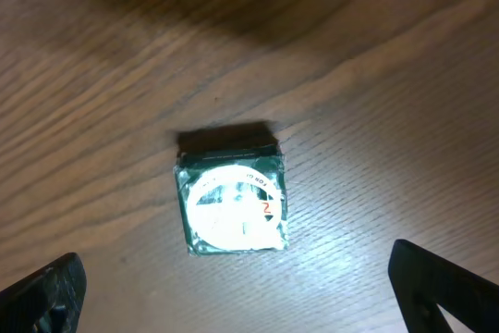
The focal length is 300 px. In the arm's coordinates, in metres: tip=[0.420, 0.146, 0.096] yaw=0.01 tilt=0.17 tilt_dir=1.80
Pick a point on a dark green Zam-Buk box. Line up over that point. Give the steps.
Dark green Zam-Buk box: pixel (230, 185)
Where the gripper would land: (235, 190)
Offset right in the image ~ -0.003 m
Offset up in the image ~ 0.003 m
Image right, in the arm's axes = (cos(yaw), sin(yaw)) = (cos(0.01), sin(0.01)) = (1.000, 0.010)
Image up, in the arm's axes = (-sin(yaw), cos(yaw)) = (-0.010, 1.000)
Move = offset right * image right + offset up * image up = -0.003 * (1.000, 0.010) + 0.003 * (-0.010, 1.000) = (-0.003, 0.003) m
New position = tip + move = (0.420, 0.146) + (-0.003, 0.003) = (0.417, 0.149) m
Length of the move = sqrt((-0.003)**2 + 0.003**2) = 0.004 m
Lined up before the move (within 0.02 m)? 0.004 < 0.02, so yes
